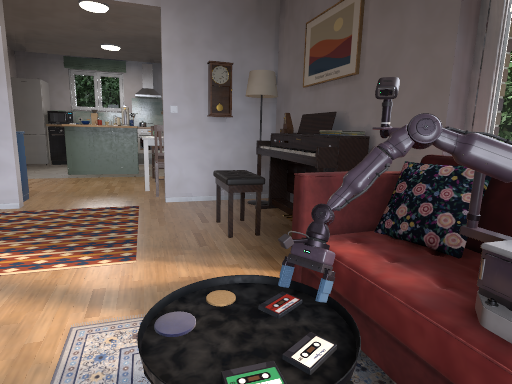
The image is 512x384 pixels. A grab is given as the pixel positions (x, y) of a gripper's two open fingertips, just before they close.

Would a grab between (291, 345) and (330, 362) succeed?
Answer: Yes

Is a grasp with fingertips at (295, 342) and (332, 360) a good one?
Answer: Yes

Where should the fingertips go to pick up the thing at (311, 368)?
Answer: [[292, 344], [329, 364]]

